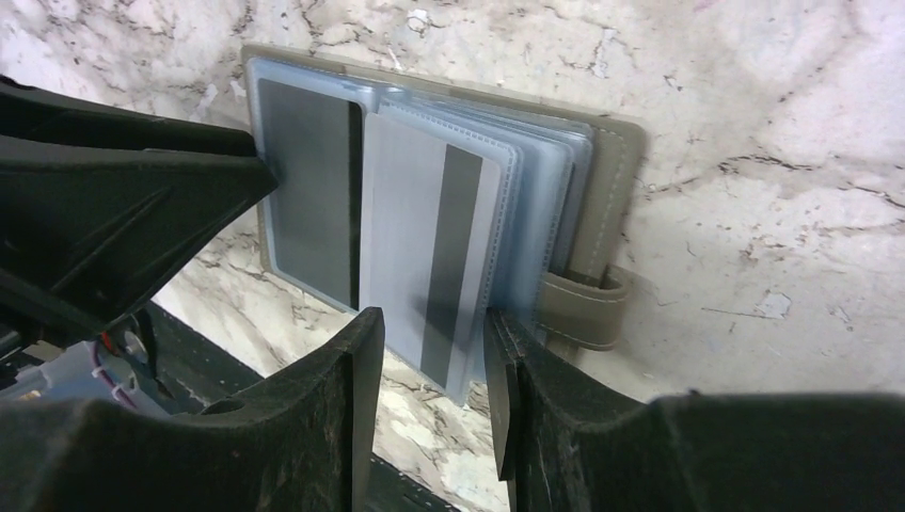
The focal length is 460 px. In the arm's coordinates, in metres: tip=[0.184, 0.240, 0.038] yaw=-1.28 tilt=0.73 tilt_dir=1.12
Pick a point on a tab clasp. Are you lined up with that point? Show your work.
Tab clasp: pixel (582, 309)
Where the gripper would land if it went straight down: (443, 309)
Offset right in the image ≈ 0.042 m
Offset up in the image ≈ 0.006 m
Image right, in the arm's axes = (cos(yaw), sin(yaw)) = (cos(-1.28), sin(-1.28)) = (0.287, -0.958)
Image up, in the arm's axes = (-sin(yaw), cos(yaw)) = (0.958, 0.287)
Move = offset right × image right + offset up × image up = 0.042 × (0.287, -0.958) + 0.006 × (0.958, 0.287) = (0.018, -0.039) m
New position = tip + move = (0.184, 0.240) + (0.018, -0.039) = (0.202, 0.201) m
Length of the move = √(0.018² + (-0.039)²) = 0.043 m
Lined up (within 0.02 m)? 0.043 ≥ 0.02, so no
